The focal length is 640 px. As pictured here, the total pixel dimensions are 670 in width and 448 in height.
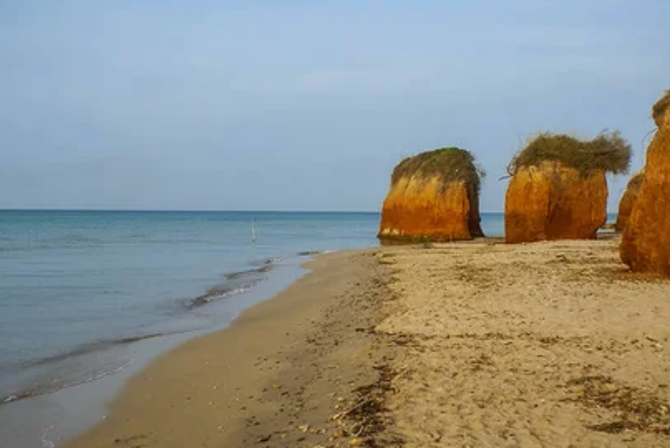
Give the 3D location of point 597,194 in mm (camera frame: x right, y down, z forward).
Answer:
(11683, -1262, 28539)

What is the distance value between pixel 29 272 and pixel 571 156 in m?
22.3

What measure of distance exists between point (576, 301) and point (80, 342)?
28.1 ft

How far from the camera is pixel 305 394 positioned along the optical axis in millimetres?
7007

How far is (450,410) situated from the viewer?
583 centimetres

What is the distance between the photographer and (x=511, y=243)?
93.6 feet

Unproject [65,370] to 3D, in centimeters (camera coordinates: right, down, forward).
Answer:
(-386, 211, 906)

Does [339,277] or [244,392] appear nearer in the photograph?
[244,392]

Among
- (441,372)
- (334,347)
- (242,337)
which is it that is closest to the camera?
(441,372)

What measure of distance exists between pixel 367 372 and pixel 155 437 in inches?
99.8

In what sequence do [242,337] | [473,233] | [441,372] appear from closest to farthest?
[441,372] < [242,337] < [473,233]

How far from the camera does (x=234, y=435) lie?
19.5ft

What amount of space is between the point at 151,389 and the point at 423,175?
29.1 meters

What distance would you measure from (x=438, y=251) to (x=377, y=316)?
14.5 m

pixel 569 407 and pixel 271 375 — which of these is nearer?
pixel 569 407

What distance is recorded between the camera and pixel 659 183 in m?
13.7

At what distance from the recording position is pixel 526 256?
20.2m

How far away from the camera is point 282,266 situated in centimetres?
2673

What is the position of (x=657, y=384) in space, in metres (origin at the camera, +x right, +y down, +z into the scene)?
(3.20, 1.59, 6.26)

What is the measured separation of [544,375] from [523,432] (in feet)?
5.58

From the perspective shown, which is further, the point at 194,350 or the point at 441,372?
the point at 194,350

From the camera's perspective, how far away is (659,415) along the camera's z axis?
538cm

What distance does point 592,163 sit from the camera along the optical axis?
28.4 metres
